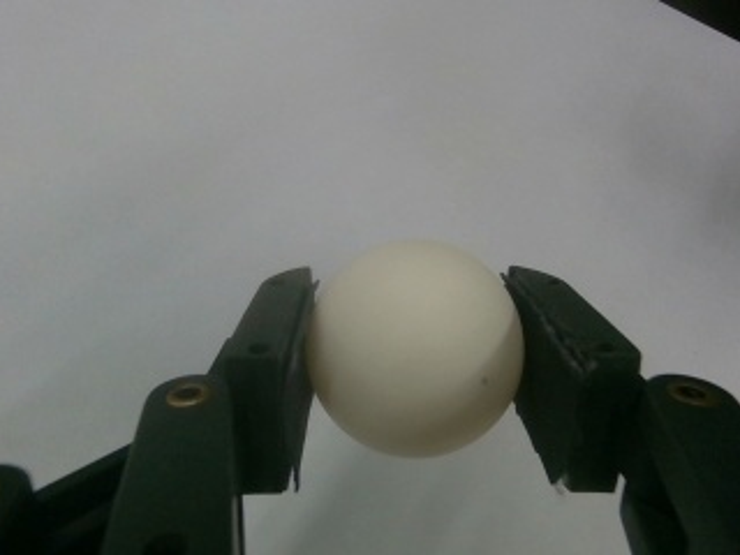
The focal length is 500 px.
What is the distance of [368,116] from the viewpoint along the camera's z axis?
253 millimetres

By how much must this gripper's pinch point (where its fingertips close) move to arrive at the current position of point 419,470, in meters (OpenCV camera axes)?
(0.009, 0.057, 0.054)

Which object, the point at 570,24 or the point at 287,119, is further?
the point at 570,24

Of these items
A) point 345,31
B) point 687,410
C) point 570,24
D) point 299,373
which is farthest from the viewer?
point 570,24

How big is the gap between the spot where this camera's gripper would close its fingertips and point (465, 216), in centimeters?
12.8

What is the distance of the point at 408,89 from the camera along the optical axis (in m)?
0.271

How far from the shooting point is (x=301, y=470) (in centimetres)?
16.0

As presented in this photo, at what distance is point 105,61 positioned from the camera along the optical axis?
23.7 cm

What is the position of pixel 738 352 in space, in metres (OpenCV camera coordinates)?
(0.163, 0.033, 0.222)

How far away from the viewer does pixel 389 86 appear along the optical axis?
0.269 metres

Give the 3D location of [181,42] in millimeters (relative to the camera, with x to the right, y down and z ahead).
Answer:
(-97, -120, 254)

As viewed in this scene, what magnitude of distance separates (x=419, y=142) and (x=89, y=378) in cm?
17.8

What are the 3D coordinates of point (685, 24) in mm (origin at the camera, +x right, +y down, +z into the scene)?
(234, -188, 374)

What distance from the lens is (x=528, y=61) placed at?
1.010 feet

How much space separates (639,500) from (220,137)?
0.212 metres

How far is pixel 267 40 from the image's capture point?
0.269 metres

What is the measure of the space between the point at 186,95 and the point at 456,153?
133 mm

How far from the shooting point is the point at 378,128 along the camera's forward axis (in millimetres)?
250

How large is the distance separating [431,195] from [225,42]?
13.8 cm

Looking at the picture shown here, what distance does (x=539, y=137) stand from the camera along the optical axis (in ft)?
0.893

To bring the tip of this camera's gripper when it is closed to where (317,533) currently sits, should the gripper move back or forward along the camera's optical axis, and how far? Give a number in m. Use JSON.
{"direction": "forward", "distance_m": 0.038}

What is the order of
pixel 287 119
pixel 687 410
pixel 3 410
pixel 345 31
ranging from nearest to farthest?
pixel 687 410 → pixel 3 410 → pixel 287 119 → pixel 345 31

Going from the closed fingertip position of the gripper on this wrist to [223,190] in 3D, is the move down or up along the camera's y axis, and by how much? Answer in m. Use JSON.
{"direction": "up", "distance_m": 0.044}

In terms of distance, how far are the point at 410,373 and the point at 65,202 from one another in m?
0.181

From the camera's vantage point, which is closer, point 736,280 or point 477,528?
point 477,528

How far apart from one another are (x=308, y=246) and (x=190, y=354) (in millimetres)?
64
